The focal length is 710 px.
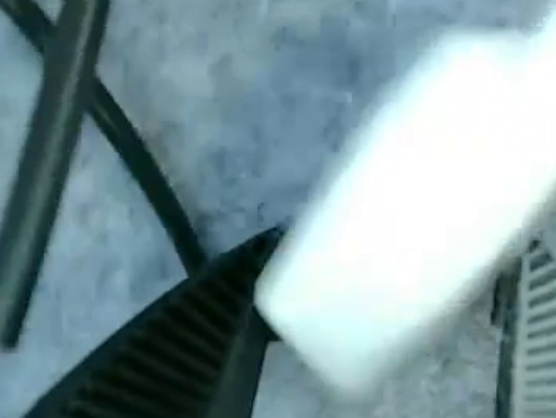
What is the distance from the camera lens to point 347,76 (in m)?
0.107

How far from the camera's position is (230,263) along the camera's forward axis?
0.119 meters

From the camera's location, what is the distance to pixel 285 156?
0.115m

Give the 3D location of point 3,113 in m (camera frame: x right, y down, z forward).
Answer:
(-0.044, -0.015, 0.115)

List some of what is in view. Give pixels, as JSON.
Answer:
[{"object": "blurred white socket", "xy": [437, 190]}]

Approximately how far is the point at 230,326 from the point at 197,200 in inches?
0.92

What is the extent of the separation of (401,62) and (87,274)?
2.62 inches

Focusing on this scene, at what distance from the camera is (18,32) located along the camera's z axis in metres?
0.108

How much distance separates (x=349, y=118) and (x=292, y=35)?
0.052 ft

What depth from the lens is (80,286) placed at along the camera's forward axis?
0.131 meters

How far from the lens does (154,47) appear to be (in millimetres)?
108

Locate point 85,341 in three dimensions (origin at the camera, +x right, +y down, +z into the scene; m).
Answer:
(-0.036, 0.025, 0.137)

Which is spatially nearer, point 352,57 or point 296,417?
point 352,57

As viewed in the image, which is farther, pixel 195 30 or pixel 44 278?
pixel 44 278

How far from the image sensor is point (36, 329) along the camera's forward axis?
13.6 centimetres

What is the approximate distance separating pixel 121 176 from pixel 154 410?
42mm

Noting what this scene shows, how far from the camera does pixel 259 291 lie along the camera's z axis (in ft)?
0.360

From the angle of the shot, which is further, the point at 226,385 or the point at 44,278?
the point at 44,278
